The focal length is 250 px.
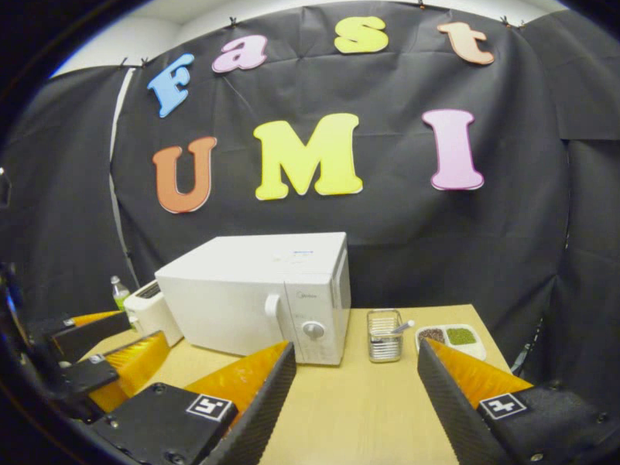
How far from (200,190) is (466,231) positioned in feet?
3.178

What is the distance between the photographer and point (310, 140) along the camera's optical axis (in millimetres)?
776

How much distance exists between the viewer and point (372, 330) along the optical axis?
1.757 ft

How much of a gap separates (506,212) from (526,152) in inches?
10.26

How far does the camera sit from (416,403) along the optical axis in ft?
1.046

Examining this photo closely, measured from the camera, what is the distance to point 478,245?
0.677 metres

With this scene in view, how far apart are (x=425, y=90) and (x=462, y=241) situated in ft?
1.971

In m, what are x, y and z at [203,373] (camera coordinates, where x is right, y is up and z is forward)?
(-0.273, -0.369, 0.463)

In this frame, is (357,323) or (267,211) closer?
(357,323)

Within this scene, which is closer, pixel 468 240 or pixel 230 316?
pixel 230 316

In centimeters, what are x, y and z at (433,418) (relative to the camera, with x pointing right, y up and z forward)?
(19.9, -36.7, 27.0)

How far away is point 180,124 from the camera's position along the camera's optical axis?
847 millimetres

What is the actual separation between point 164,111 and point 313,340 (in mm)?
1168

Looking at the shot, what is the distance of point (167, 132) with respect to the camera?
86.5cm

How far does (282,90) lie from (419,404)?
108.0 centimetres

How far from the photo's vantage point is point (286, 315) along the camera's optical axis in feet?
1.452

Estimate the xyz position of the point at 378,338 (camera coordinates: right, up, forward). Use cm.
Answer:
(15.2, -28.0, 51.1)

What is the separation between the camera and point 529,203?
0.578 metres

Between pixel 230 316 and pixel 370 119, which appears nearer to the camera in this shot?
pixel 230 316

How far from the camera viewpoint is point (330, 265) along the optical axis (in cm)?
46.5

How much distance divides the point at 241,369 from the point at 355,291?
0.777 meters
